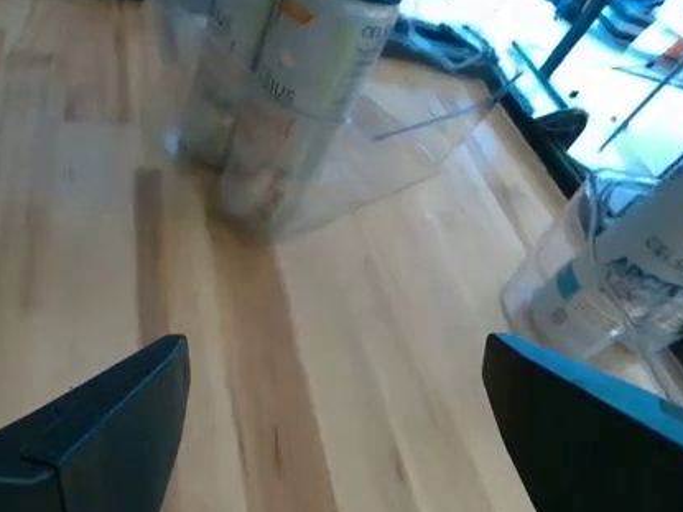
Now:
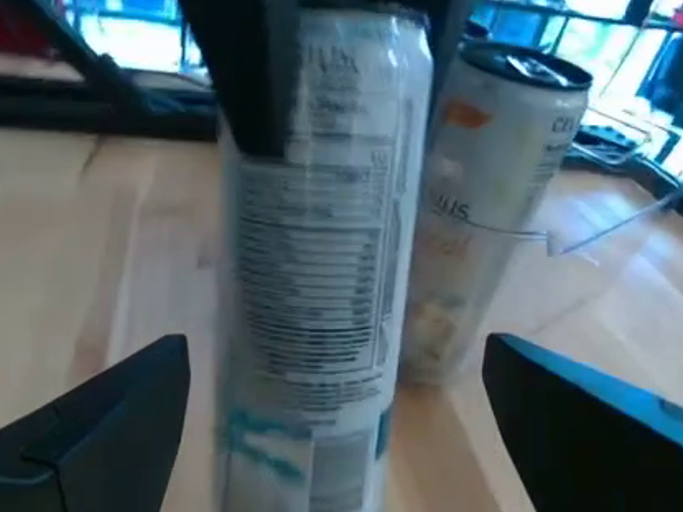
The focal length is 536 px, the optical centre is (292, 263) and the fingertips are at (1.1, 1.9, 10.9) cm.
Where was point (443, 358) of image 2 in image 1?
[272, 219]
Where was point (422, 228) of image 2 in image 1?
[259, 106]
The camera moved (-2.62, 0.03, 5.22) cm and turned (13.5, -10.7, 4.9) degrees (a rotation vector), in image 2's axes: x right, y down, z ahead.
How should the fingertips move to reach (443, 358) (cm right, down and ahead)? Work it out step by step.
Match in image 1: (272, 219)
Lens distortion: small
Without the rotation = (272, 219) rotated by (-13.5, 10.7, -4.9) degrees = (375, 344)
Disparity in x = 375 − 443 = -68 px
Pixels from centre = 375 − 292 = 83 px
Depth = (focal length × move right − pixels from centre × move ahead) ÷ disparity = (536 × (-2.62) − 83 × 5.22) ÷ (-68) = (-1404.32 − 433.26) ÷ (-68) = -1837.58 ÷ (-68) = 27.0 cm
Right of the camera = (x − centre x) × depth ÷ focal length = (443 − 292) × 27.0 ÷ 536 = 7.6 cm
Down from the camera = (y − centre y) × depth ÷ focal length = (358 − 263) × 27.0 ÷ 536 = 4.8 cm
Offset = (right, down, depth) − fingertips = (7.6, 4.8, 27.0) − (1.1, 1.9, 10.9) = (6.5, 2.9, 16.1) cm
Between the fingers? no
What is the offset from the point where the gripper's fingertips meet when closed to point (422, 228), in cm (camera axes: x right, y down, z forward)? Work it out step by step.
Match in image 1: (259, 106)
Lens distortion: small
Without the rotation = (259, 106) rotated by (-13.5, 10.7, -4.9) degrees = (352, 235)
Disparity in x = 352 − 422 = -70 px
Pixels from centre = 352 − 292 = 60 px
Depth = (focal length × move right − pixels from centre × move ahead) ÷ disparity = (536 × (-2.62) − 60 × 5.22) ÷ (-70) = (-1404.32 − 313.2) ÷ (-70) = -1717.52 ÷ (-70) = 24.5 cm
Right of the camera = (x − centre x) × depth ÷ focal length = (422 − 292) × 24.5 ÷ 536 = 5.9 cm
Down from the camera = (y − centre y) × depth ÷ focal length = (228 − 263) × 24.5 ÷ 536 = -1.6 cm
Offset = (right, down, depth) − fingertips = (5.9, -1.6, 24.5) − (1.1, 1.9, 10.9) = (4.8, -3.5, 13.6) cm
Between the fingers? no
